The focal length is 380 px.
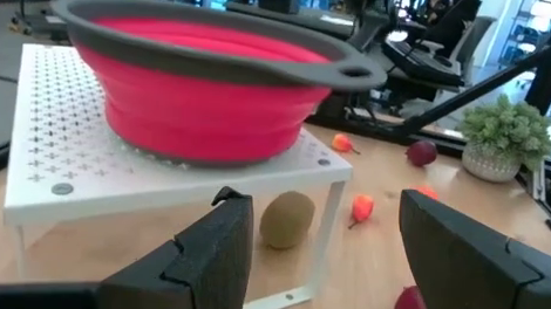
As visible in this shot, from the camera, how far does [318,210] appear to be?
0.479 meters

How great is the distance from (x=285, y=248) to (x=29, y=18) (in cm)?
507.7

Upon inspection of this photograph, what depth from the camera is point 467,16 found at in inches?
128.20

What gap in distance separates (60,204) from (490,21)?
3743 millimetres

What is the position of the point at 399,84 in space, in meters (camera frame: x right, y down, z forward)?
(0.364, -0.206, 1.095)

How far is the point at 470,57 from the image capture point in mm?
3254

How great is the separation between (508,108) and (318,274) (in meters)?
0.466

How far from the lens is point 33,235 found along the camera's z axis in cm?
35.5

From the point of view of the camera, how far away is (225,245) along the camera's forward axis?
0.252 ft

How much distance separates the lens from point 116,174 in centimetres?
22.2

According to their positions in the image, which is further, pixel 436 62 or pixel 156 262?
pixel 436 62

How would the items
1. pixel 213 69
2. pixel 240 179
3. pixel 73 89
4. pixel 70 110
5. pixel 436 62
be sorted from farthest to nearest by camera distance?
pixel 436 62 → pixel 73 89 → pixel 70 110 → pixel 240 179 → pixel 213 69

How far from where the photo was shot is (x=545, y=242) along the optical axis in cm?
50.2

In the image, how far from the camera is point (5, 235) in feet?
1.148

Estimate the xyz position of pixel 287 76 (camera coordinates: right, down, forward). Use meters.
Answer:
(0.006, -0.037, 0.177)

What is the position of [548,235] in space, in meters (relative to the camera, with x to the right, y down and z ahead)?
(0.383, 0.115, 0.519)

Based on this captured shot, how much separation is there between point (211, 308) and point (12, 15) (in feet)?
19.137

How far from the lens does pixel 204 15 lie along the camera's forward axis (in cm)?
34.3

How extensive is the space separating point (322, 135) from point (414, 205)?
0.622m

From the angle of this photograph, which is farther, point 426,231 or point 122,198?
point 122,198

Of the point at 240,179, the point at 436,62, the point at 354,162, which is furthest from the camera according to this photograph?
the point at 436,62

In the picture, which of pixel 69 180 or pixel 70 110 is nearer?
pixel 69 180
